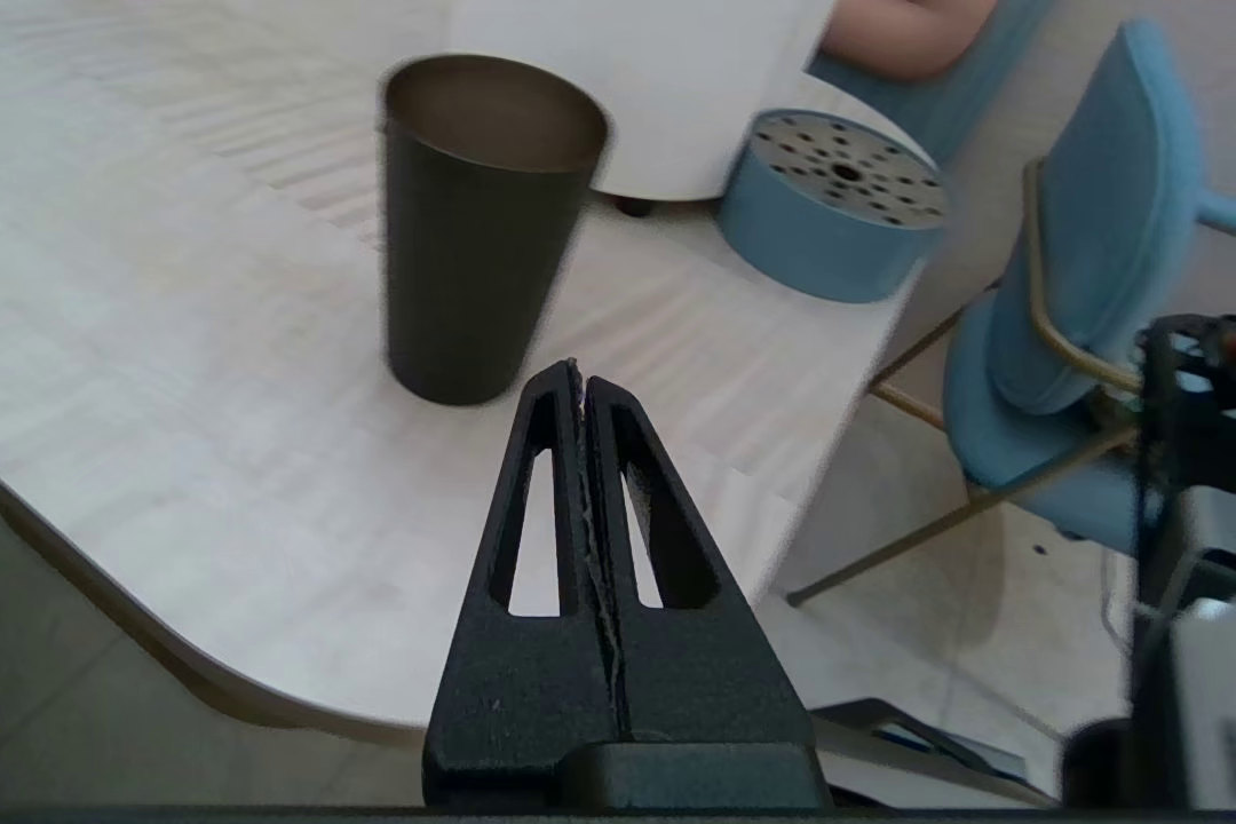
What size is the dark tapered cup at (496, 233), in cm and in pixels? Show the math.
Physical span ≈ 13.0 cm
Edges: (494, 57), (498, 394)
Span in pixels = √((498 - 494)² + (394 - 57)²) = 337 px
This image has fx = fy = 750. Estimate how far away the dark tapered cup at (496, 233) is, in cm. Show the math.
Distance = focal length · physical span / span in pixels = 750 · 13.0 / 337 = 28.9 cm
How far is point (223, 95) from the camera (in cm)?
46.3
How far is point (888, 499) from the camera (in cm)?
134.6
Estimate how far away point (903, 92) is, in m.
1.204
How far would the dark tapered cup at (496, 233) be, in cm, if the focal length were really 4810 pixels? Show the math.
Distance = focal length · physical span / span in pixels = 4810 · 13.0 / 337 = 185.5 cm
